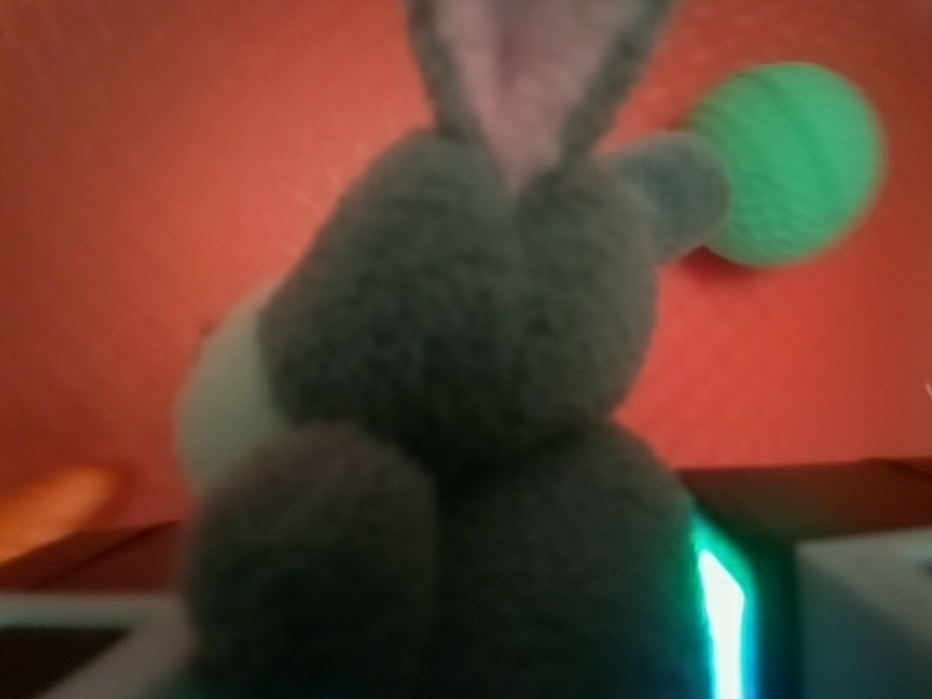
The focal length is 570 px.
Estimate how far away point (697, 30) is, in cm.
13.5
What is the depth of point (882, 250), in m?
0.15
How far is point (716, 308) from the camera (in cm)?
13.9
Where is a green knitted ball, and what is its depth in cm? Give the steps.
Pixel: (792, 130)
Endpoints: (776, 64), (805, 257)
Size in the image = √((805 - 776)² + (257 - 64)²) = 195 px
True size ≈ 3.7 cm
Distance = focal length · true size / size in the image = 570 · 3.7 / 195 = 10.8 cm
